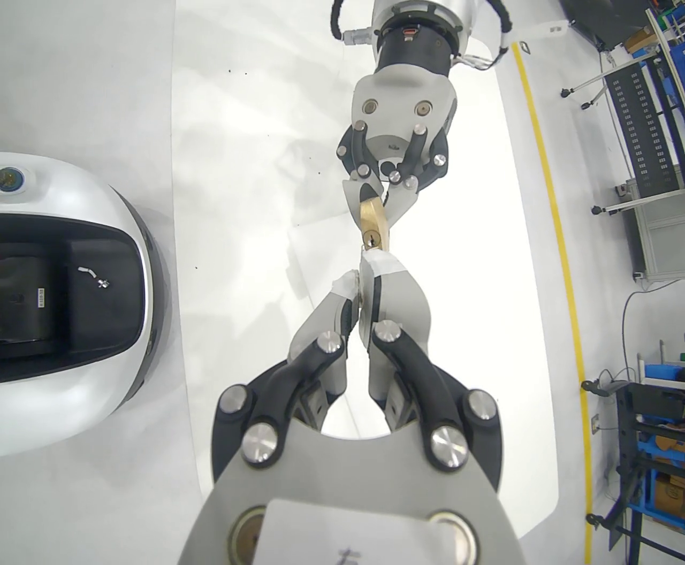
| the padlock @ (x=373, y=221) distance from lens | 7 inches. |
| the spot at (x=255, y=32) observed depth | 14 inches. |
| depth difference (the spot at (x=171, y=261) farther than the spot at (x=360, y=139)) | 4 inches. |
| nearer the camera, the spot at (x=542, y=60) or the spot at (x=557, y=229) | The spot at (x=557, y=229). |
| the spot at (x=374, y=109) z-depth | 7 inches. |
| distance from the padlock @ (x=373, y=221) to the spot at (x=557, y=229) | 92 inches. |
